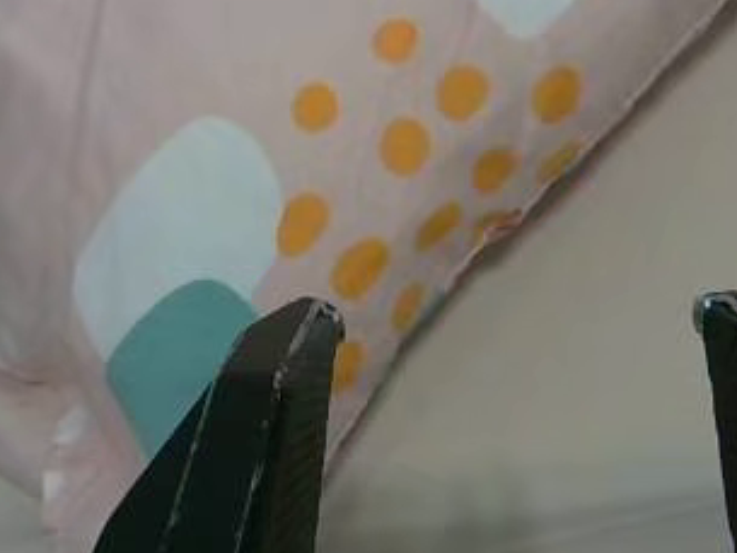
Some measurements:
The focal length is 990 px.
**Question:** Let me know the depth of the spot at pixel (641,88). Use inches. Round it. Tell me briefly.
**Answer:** 12 inches from the camera.

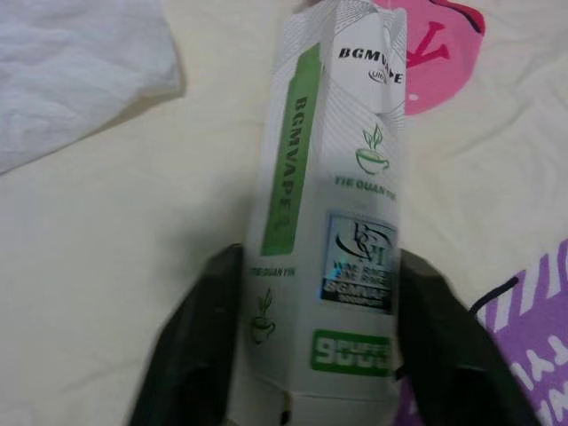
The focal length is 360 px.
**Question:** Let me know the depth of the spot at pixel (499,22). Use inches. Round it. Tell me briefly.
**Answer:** 6 inches from the camera.

